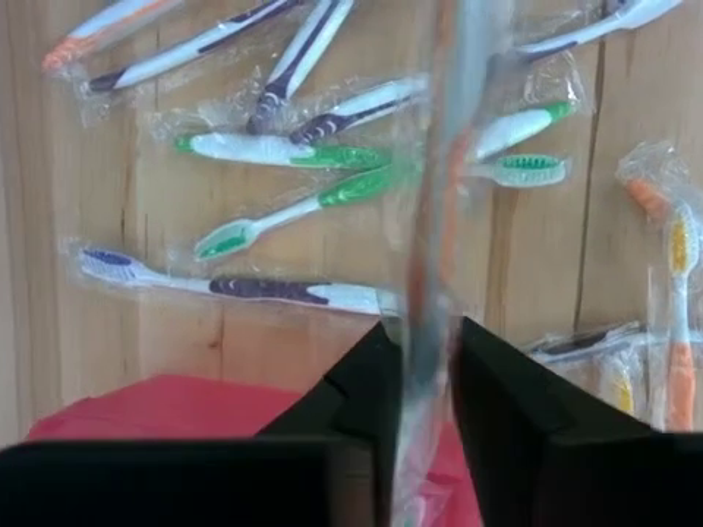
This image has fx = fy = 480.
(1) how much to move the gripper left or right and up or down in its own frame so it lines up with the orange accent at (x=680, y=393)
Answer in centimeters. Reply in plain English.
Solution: The sideways and vertical offset from the gripper's axis to the orange accent at (x=680, y=393) is 13 centimeters to the right and 8 centimeters down.
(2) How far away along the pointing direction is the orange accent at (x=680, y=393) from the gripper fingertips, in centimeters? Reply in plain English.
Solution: 9 centimeters or so.
